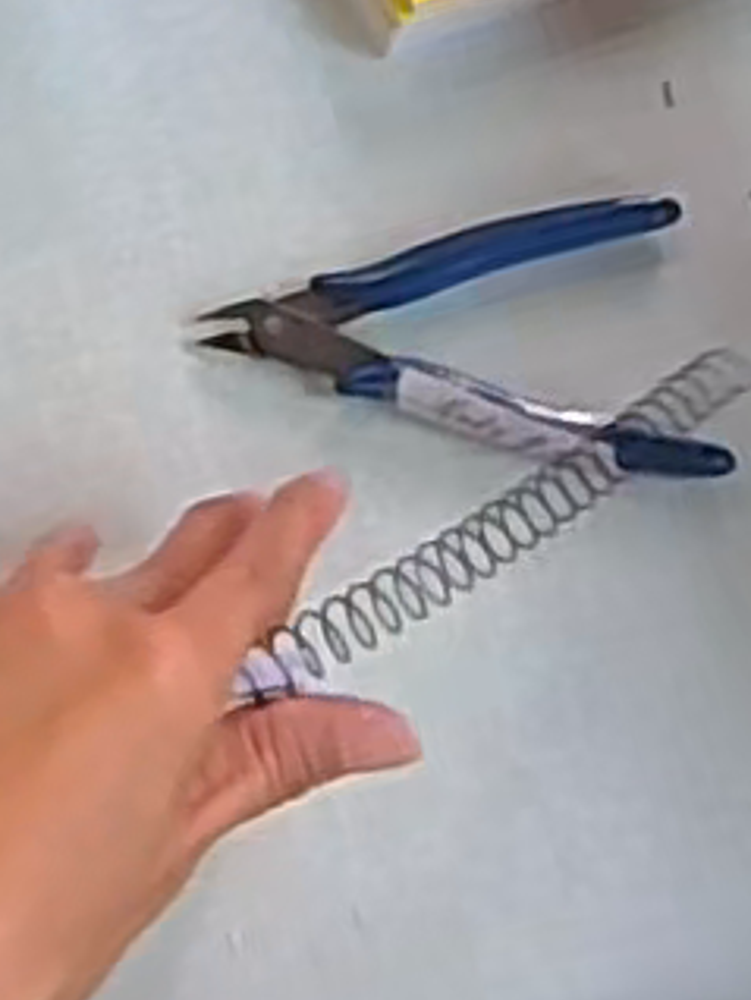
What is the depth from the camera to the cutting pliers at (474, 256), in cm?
43.9
